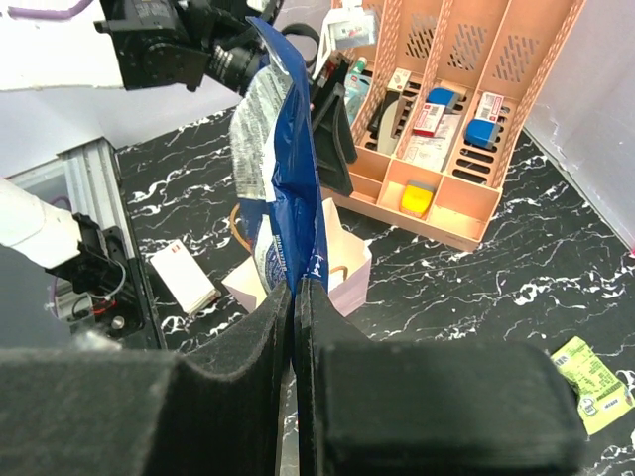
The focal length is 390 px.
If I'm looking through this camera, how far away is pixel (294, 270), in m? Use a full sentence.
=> The estimated depth of pixel (294, 270) from the camera is 0.129 m.
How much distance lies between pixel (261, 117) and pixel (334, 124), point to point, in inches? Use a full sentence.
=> The estimated distance from pixel (334, 124) to pixel (261, 117) is 10.2 in.
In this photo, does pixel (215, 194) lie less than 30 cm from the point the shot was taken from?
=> No.
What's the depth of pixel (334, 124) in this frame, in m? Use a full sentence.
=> In this image, the depth of pixel (334, 124) is roughly 0.370 m.
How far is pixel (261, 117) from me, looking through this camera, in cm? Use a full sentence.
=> The estimated depth of pixel (261, 117) from the camera is 12.3 cm.
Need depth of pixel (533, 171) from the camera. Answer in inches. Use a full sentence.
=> Pixel (533, 171) has a depth from the camera of 26.0 in.
